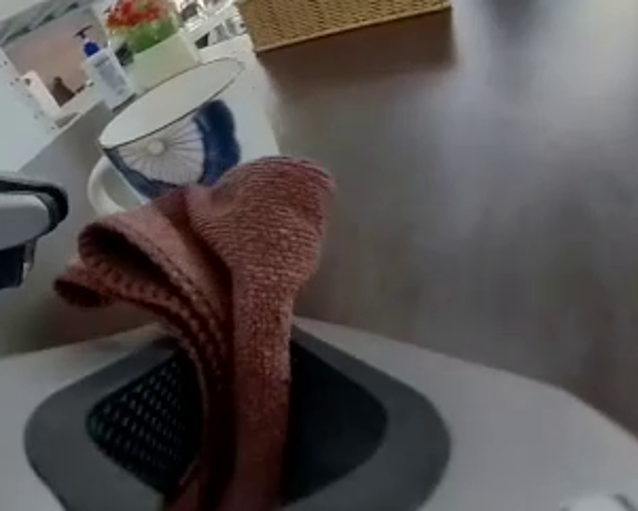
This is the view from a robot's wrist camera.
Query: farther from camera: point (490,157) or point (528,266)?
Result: Point (490,157).
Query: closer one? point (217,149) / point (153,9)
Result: Point (217,149).
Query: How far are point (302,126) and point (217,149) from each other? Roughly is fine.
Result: 14 centimeters.
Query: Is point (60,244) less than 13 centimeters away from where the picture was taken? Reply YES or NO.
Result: NO.
